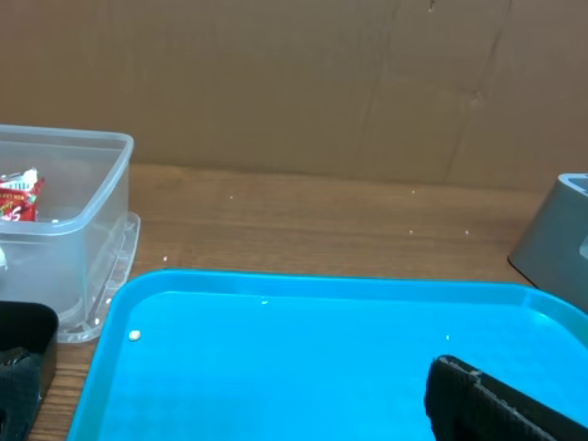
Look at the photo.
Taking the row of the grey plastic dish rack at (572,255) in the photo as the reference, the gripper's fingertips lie below it.
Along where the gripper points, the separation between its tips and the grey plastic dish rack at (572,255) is 10.3 inches.
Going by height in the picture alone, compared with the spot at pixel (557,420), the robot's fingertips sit higher.
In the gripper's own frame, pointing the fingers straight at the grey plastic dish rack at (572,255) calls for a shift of 12.6 inches right and 4.7 inches down.
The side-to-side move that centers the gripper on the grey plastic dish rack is 12.6 inches right.
